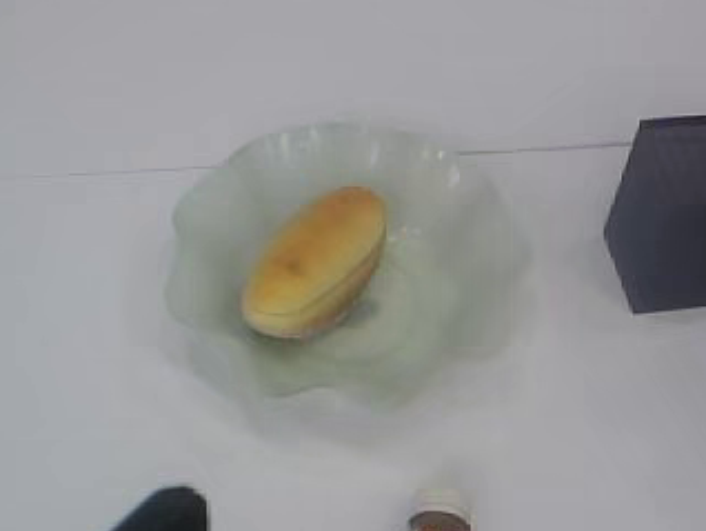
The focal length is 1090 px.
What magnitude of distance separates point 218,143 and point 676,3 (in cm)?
40.4

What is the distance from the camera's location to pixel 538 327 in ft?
2.28

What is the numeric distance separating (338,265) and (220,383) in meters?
0.10

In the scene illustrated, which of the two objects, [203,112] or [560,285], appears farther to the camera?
[203,112]

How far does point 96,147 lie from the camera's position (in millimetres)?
773

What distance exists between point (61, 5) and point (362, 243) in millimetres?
354

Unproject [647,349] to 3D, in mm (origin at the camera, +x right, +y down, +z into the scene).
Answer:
(188, 54, 687)

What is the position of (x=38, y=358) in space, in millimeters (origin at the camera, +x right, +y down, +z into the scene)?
(-185, 55, 667)

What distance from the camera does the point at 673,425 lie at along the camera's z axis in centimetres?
65.4

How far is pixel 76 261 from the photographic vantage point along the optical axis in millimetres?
713

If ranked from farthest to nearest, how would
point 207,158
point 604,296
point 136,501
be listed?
point 207,158, point 604,296, point 136,501

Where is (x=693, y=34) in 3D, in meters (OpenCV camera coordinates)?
(0.277, -0.188, 0.875)

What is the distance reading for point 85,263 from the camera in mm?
712

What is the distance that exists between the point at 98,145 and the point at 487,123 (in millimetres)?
276

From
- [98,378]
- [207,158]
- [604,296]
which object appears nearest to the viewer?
[98,378]

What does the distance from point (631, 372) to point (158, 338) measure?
294 millimetres

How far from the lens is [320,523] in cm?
60.9

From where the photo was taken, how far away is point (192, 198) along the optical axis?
2.214ft

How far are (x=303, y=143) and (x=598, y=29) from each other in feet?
0.98

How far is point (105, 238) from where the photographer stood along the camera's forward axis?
0.72 meters

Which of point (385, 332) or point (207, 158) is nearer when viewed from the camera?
point (385, 332)

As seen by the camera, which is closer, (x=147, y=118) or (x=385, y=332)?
(x=385, y=332)

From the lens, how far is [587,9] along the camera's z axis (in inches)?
34.96
